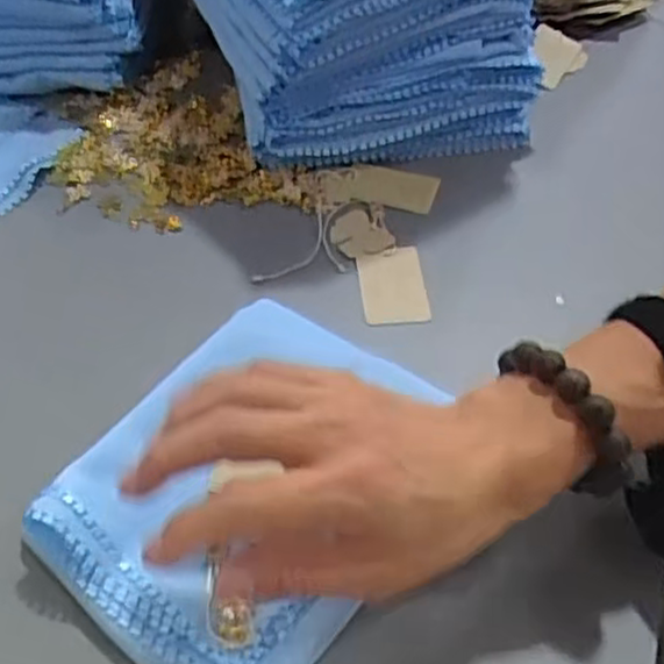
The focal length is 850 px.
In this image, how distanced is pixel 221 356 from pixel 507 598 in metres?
0.19

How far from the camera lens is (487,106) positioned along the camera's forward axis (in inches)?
24.17

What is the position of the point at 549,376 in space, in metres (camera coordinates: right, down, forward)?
(0.093, 0.019, 0.382)

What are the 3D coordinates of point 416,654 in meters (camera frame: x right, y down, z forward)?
(0.036, 0.141, 0.391)

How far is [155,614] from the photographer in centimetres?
37.6

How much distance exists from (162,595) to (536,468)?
0.17 m

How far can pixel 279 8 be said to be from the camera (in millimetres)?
491

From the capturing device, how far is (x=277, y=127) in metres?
0.57

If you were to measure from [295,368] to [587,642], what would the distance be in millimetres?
178

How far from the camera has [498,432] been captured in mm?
370

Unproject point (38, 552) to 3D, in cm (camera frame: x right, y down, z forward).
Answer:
(-13.9, 10.4, 40.0)

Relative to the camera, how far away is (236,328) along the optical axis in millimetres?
489

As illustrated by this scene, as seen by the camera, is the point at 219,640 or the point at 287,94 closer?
the point at 219,640

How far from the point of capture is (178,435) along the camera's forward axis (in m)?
0.34

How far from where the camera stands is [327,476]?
32.2cm

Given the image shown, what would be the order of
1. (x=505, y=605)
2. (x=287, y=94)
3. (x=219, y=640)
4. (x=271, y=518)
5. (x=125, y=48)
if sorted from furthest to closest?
(x=125, y=48)
(x=287, y=94)
(x=505, y=605)
(x=219, y=640)
(x=271, y=518)

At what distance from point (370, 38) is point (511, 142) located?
0.16m

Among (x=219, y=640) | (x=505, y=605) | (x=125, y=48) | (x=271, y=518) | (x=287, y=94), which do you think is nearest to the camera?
(x=271, y=518)

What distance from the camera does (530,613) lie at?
1.325 feet

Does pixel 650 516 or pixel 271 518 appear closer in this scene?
pixel 271 518

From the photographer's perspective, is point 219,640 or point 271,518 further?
point 219,640

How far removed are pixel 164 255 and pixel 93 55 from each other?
0.663 feet

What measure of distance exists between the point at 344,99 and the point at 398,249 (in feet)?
0.37
